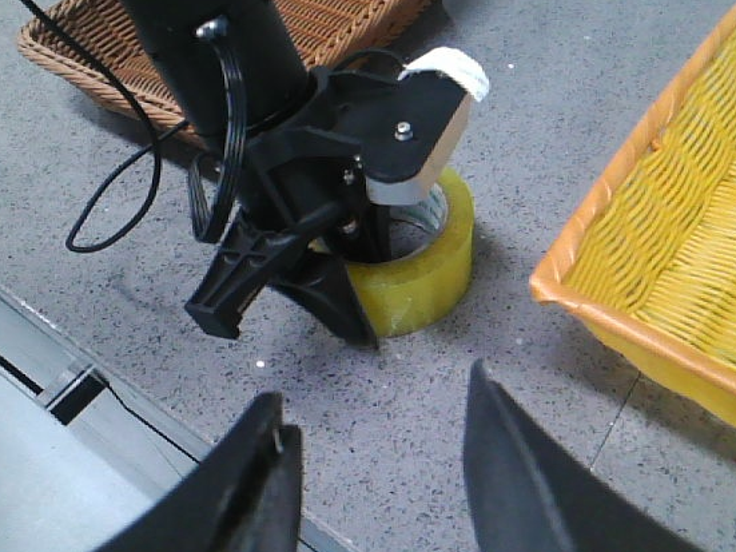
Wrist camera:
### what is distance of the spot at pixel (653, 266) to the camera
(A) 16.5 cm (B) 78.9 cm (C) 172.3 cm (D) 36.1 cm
D

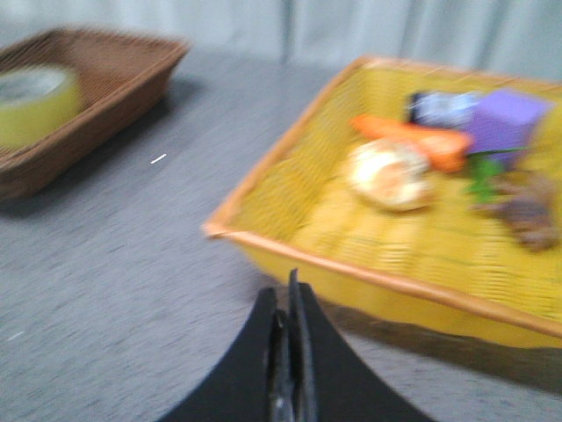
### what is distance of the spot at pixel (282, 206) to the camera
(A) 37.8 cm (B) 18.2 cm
A

